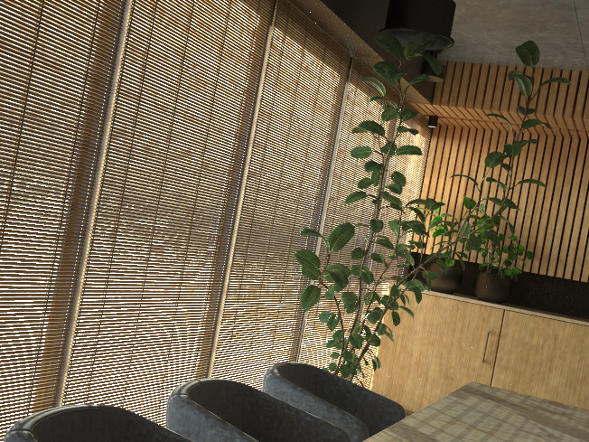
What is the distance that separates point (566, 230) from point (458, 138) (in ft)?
4.89

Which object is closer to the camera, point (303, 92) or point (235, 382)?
point (235, 382)

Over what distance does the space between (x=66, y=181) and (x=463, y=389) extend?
245 cm

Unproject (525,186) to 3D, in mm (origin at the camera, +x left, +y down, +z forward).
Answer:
(-2409, -357, 8551)

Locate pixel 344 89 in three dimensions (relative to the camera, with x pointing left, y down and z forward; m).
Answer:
(-0.39, -1.03, 6.33)

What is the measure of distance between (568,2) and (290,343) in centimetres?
313

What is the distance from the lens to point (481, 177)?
28.6 feet

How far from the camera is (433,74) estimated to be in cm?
731

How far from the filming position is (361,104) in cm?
676

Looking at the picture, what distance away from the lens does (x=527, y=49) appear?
5940mm

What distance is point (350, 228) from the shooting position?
5.87m

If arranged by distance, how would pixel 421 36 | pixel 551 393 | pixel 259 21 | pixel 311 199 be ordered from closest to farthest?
pixel 259 21
pixel 421 36
pixel 311 199
pixel 551 393

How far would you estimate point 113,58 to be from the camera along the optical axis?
12.0ft

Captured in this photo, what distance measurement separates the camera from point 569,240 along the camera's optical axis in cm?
853

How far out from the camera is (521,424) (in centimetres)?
375

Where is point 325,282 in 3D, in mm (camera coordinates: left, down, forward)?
(-255, 509, 6640)

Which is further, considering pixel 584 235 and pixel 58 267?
pixel 584 235

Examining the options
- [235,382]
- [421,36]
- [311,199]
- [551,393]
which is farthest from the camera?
[551,393]

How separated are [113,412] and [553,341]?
5.97m

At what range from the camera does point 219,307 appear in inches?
195

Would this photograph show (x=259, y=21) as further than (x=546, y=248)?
No

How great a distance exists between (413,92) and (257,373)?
3.16 meters

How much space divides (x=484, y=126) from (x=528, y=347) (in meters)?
2.33
